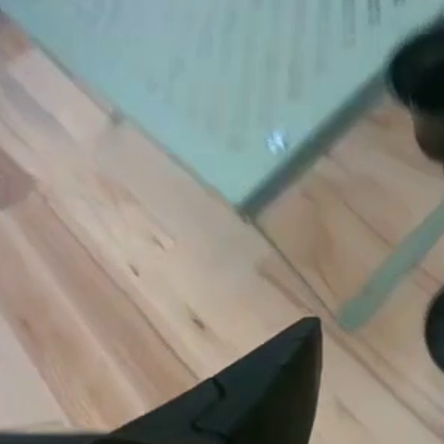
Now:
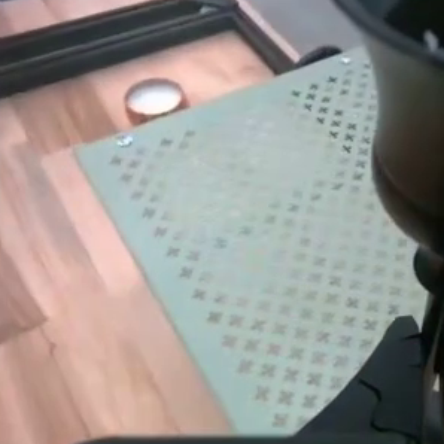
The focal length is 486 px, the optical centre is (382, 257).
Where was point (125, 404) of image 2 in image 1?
[110, 218]
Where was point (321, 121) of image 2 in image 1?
out of view
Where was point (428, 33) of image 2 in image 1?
moved
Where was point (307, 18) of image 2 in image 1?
out of view
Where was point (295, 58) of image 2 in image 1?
out of view
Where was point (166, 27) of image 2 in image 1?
out of view
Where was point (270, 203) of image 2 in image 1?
out of view
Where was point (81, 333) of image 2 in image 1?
[65, 179]
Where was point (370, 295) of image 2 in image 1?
out of view
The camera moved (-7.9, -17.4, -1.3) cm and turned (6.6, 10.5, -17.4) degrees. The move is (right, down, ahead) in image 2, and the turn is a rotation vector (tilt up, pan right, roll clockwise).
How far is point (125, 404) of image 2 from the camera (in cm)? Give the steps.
Match in image 1: (110, 218)
Lens distortion: small
Corrected for the turn = (110, 218) rotated by (-6.6, -10.5, 17.4) degrees = (4, 169)
Shift in y = 169 - 404 = -235 px
Pixels from centre = 169 - 257 = -88 px
Depth = (focal length * move down - pixels from centre * move ahead) / shift = (486 * (-17.4) - (-88) * (-1.3)) / (-235) = (-8456.4 - 114.4) / (-235) = -8570.8 / (-235) = 36.5 cm
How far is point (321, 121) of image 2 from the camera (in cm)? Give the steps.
Match in image 1: out of view, so can't triangulate
Depth by eye ~ 33.2 cm
